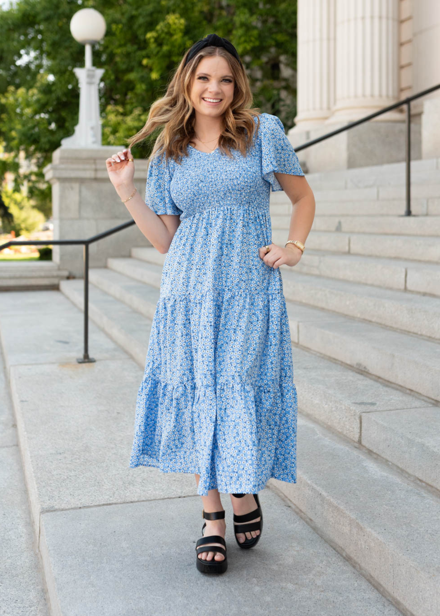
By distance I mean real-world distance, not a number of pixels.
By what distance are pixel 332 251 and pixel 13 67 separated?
61.4 ft

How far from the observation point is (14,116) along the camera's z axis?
67.9 ft

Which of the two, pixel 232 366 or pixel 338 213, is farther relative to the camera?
pixel 338 213

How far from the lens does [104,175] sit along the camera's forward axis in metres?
10.8

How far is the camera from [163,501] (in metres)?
3.22

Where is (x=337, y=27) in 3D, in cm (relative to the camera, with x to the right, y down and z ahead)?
(185, -443, 1107)

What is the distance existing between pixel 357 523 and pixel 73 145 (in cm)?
1012

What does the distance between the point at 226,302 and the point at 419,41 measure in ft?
31.0

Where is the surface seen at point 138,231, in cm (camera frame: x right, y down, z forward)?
(-129, -120, 1109)

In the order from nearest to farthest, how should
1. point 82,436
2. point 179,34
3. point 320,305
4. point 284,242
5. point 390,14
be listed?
point 82,436 → point 320,305 → point 284,242 → point 390,14 → point 179,34

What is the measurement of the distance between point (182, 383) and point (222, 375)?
180mm

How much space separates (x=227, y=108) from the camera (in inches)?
101

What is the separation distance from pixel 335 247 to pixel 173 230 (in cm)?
410

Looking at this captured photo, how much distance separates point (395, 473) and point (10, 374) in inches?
142

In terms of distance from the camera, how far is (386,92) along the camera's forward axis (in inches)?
426

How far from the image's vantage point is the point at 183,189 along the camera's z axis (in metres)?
2.59

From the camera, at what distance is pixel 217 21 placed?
690 inches

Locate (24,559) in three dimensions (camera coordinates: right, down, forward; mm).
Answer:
(-842, 1084, 3020)

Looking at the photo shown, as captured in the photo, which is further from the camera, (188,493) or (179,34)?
(179,34)

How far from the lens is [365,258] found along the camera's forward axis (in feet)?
19.3

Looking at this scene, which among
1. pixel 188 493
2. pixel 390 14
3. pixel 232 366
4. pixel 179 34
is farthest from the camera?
pixel 179 34

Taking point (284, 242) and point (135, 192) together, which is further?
point (284, 242)

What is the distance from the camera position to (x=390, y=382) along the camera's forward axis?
3779 millimetres
